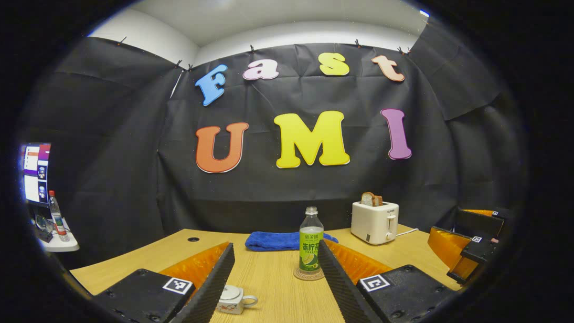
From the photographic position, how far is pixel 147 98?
710 millimetres

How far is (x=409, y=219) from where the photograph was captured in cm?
63.9

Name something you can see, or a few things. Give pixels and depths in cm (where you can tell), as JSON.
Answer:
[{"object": "green-labelled water bottle", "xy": [310, 242]}, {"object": "round coaster", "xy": [308, 274], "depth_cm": 32.8}, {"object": "wooden table", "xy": [279, 318]}, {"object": "small white teapot", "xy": [234, 299], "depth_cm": 18.3}, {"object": "blue folded towel", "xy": [274, 240], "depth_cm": 55.3}, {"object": "white toaster", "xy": [374, 222], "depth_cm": 45.7}]

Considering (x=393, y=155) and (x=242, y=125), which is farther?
(x=242, y=125)

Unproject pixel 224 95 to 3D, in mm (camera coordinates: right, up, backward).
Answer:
(-359, 456, -882)

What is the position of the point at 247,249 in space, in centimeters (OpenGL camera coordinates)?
(-13.8, -36.0, -52.0)

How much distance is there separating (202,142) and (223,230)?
537mm

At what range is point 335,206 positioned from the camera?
0.690 metres

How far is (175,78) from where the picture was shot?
0.913 m

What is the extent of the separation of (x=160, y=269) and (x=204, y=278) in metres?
0.441

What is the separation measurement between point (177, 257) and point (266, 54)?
4.343 ft

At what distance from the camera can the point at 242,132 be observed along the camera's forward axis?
0.812 metres

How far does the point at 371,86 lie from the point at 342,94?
18.2 cm

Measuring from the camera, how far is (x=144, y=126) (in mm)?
706

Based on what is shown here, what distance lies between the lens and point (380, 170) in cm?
68.3

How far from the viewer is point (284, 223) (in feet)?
2.306

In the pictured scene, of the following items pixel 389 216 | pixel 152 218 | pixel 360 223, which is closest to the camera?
pixel 389 216

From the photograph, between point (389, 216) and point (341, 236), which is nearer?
point (389, 216)
